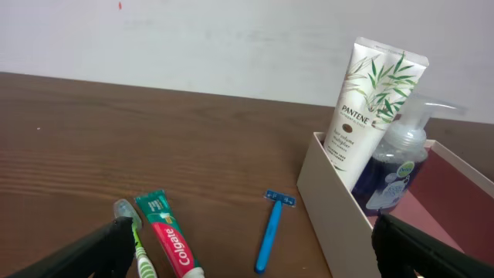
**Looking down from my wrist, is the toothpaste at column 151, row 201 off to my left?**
Yep.

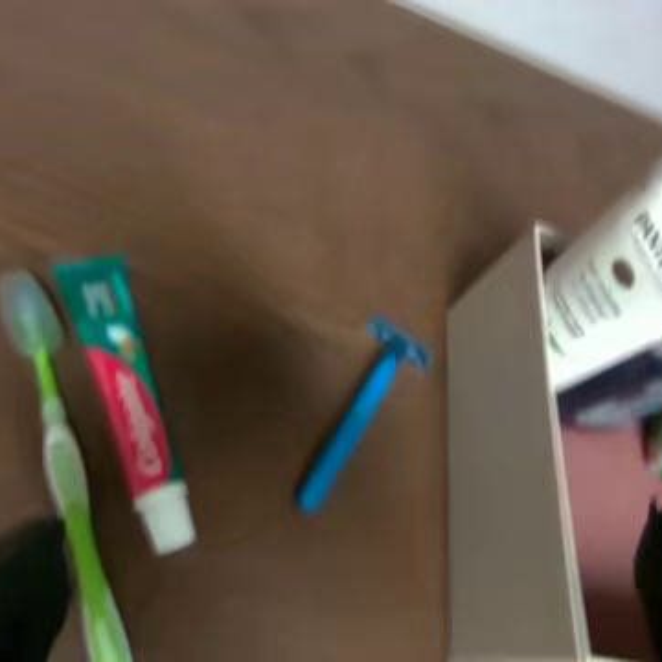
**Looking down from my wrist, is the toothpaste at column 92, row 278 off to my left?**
Yep.

